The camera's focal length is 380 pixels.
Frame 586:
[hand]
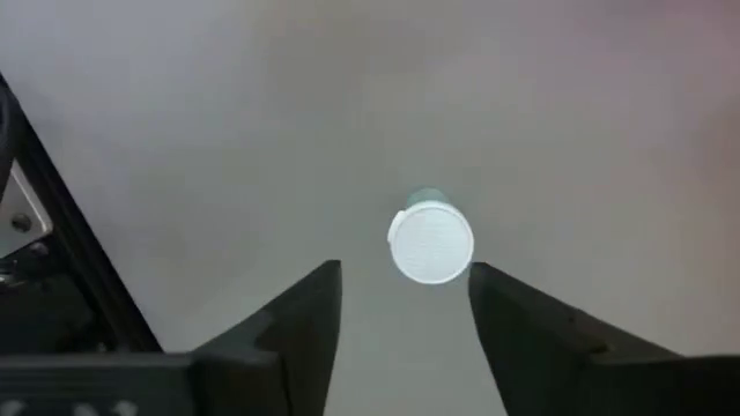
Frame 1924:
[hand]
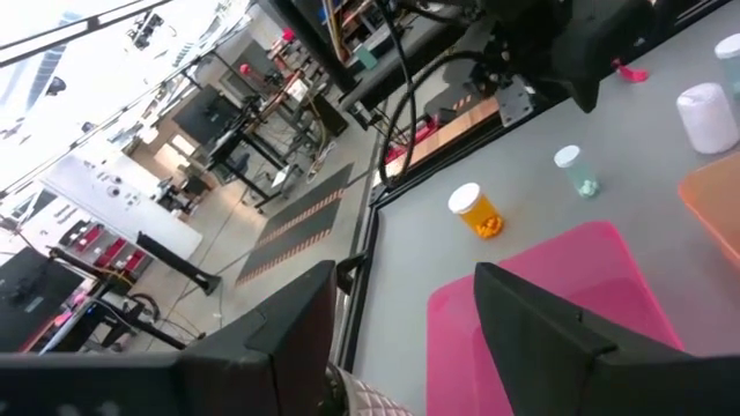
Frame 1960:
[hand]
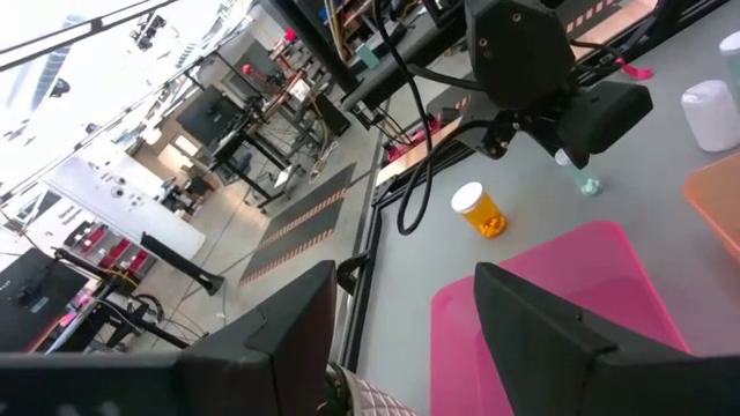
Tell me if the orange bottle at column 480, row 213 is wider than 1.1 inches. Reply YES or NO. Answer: YES.
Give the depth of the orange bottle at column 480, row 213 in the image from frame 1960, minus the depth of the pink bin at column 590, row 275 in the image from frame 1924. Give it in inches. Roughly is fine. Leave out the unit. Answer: 5
